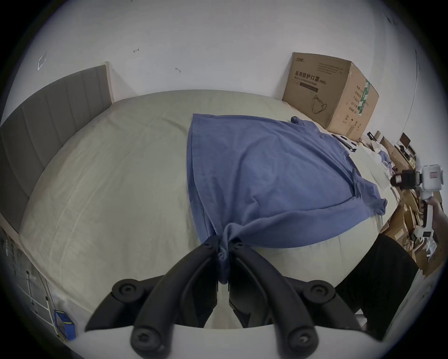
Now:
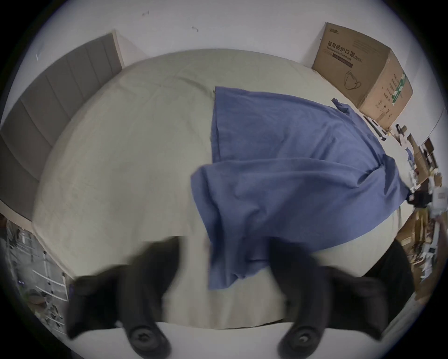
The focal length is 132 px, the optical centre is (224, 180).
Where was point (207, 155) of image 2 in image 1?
[187, 184]
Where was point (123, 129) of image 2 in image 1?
[115, 161]
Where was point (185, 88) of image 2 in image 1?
[169, 128]
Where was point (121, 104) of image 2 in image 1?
[112, 138]
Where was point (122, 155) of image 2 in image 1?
[115, 183]
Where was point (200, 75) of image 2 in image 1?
[181, 116]
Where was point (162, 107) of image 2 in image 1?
[149, 144]
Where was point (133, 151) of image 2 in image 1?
[125, 180]
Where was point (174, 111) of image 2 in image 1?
[160, 149]
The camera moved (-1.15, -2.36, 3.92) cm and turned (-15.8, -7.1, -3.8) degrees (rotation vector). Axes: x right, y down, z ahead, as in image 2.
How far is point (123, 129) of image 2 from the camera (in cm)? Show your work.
Same point in image 1: (115, 161)
Lens distortion: too large to triangulate
Depth ≈ 21.3 cm
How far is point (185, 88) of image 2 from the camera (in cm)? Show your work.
Same point in image 1: (169, 128)
Lens distortion: too large to triangulate
Depth ≈ 27.9 cm
